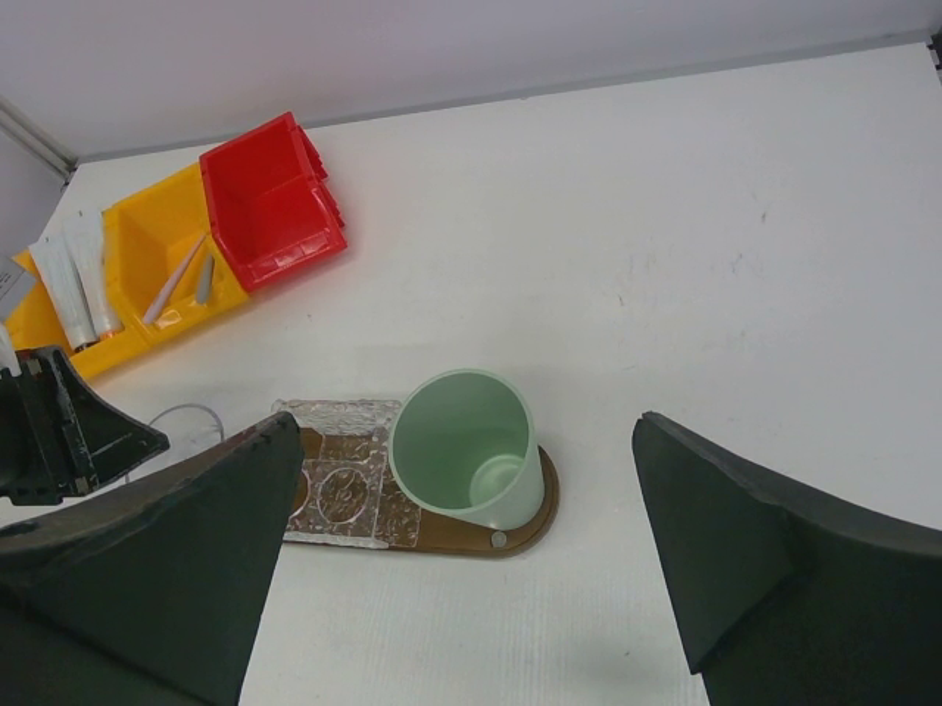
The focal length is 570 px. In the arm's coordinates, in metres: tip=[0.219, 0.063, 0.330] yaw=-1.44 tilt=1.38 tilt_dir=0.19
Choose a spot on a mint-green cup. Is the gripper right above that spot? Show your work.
Mint-green cup: pixel (462, 444)
Going straight down, the gripper lands at: (582, 575)
Gap right in the picture ≈ -0.071 m
Gap up in the picture ≈ 0.082 m
Picture right, in the arm's axes = (cos(yaw), sin(yaw)) = (cos(-1.44), sin(-1.44)) = (0.130, -0.991)
Picture up, in the arm's axes = (-sin(yaw), cos(yaw)) = (0.991, 0.130)
Move = gap right × picture right + gap up × picture up = -0.071 × (0.130, -0.991) + 0.082 × (0.991, 0.130) = (0.072, 0.081) m
Target = tip + move = (0.219, 0.063) + (0.072, 0.081) = (0.291, 0.144) m
Distance to move = √(0.072² + 0.081²) = 0.108 m
Lined up (within 0.02 m)? 0.108 ≥ 0.02, so no
